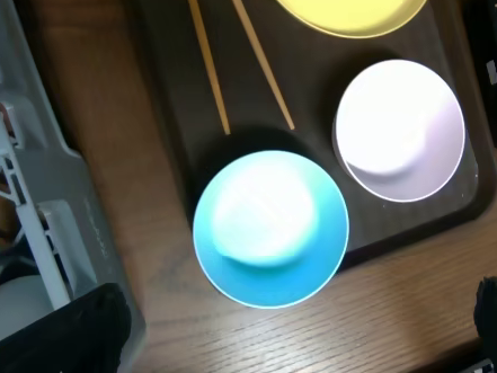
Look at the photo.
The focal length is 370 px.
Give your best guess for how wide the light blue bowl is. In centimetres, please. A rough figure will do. 12 centimetres
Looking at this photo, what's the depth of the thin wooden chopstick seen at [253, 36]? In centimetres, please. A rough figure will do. 33 centimetres
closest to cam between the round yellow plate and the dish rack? the dish rack
